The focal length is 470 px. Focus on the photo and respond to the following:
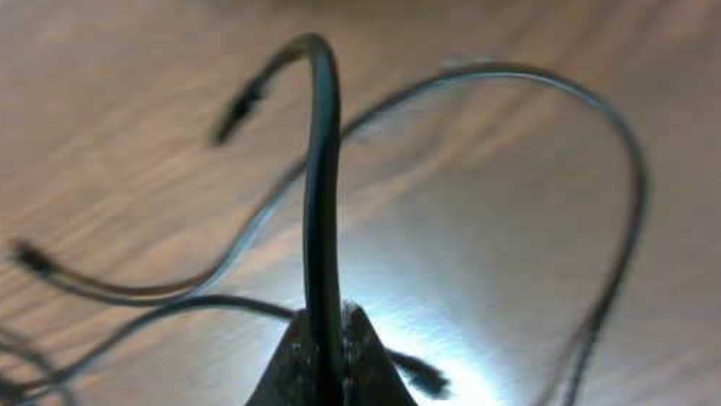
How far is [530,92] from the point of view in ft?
0.832

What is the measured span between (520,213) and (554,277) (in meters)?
0.040

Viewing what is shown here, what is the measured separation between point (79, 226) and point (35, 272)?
42 millimetres

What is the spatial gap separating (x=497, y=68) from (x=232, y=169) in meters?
0.154

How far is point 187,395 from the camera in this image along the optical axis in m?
0.277

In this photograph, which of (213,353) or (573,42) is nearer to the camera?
(573,42)

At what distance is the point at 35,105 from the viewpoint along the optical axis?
25.3 cm

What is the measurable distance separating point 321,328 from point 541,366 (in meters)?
0.231

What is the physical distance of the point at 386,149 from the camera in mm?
257

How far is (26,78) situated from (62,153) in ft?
0.157

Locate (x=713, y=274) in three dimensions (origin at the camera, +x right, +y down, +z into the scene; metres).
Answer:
(0.188, 0.038, 0.267)

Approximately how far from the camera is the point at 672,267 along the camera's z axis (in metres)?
0.266

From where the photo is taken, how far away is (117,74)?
251 millimetres

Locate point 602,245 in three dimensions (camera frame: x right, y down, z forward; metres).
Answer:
(0.130, 0.023, 0.265)

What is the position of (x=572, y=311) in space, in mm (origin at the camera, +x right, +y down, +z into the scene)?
(116, 60, 270)

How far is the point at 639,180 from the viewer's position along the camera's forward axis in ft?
0.853

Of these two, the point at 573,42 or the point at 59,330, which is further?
the point at 59,330

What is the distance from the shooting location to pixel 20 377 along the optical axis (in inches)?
10.84

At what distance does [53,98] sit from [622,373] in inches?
14.10

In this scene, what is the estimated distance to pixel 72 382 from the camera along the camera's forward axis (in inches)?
10.85
